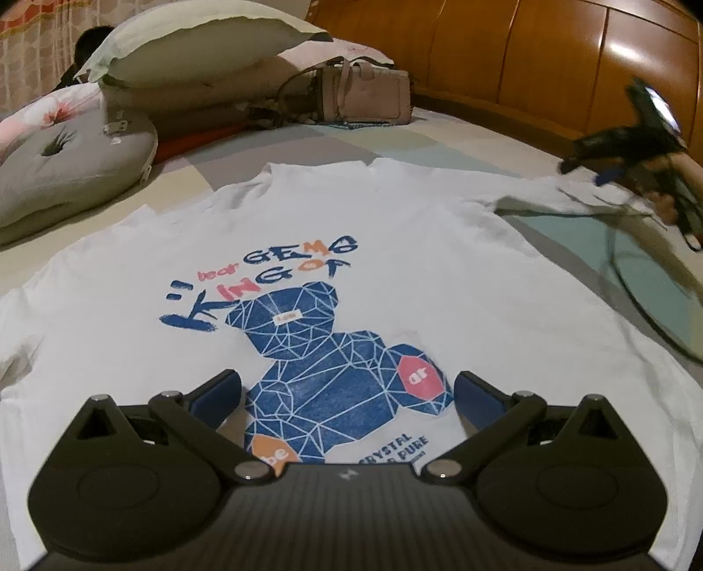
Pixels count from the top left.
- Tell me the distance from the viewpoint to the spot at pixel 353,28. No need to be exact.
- 99 cm
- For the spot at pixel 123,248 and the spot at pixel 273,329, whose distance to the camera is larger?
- The spot at pixel 123,248
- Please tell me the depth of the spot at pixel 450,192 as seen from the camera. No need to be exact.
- 33 cm
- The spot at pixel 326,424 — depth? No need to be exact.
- 14 cm
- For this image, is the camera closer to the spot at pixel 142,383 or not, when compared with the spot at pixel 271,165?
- Yes
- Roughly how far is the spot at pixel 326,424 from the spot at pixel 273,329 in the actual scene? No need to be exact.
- 7 cm
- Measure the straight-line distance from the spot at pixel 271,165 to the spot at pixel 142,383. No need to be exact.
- 28 cm
